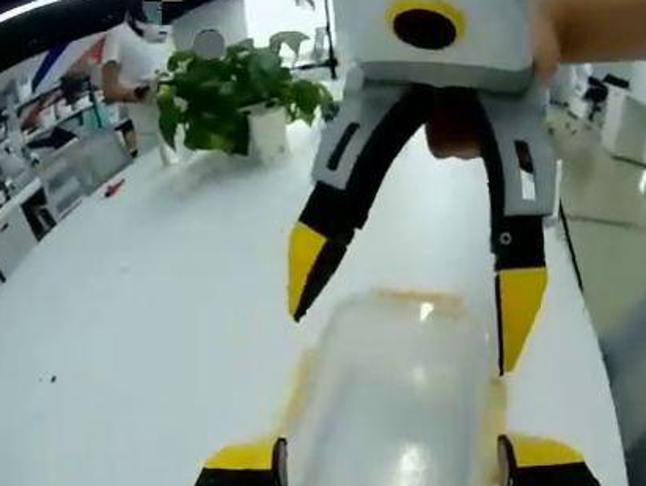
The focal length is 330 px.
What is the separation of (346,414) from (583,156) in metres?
3.500

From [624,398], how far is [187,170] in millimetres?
898

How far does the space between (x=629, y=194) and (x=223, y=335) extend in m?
3.004

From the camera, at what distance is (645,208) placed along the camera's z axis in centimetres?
165.8

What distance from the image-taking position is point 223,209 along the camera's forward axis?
1.774 feet

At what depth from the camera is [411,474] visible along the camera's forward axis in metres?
0.176

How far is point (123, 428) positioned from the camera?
0.776 ft

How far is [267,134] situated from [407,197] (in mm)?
320

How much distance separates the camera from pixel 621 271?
1239 mm

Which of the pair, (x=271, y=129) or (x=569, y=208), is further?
(x=569, y=208)

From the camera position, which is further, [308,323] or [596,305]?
[596,305]

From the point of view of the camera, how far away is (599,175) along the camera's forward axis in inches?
83.21

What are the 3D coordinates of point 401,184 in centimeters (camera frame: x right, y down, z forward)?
(12.0, -9.2, 50.7)

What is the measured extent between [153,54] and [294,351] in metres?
1.433

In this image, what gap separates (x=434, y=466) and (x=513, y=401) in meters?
0.080

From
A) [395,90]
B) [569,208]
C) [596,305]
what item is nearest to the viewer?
[395,90]

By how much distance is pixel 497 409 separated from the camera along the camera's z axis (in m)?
0.198

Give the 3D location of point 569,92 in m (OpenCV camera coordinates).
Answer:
(3.200, -2.252, 3.332)

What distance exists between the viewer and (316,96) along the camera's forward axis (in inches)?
25.71

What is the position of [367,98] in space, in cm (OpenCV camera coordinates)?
(1.9, -7.3, 15.6)

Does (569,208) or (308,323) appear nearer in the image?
(308,323)

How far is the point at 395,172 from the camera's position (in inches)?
21.68

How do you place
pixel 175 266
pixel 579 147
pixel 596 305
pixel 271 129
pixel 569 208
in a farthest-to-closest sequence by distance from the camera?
pixel 579 147, pixel 569 208, pixel 596 305, pixel 271 129, pixel 175 266
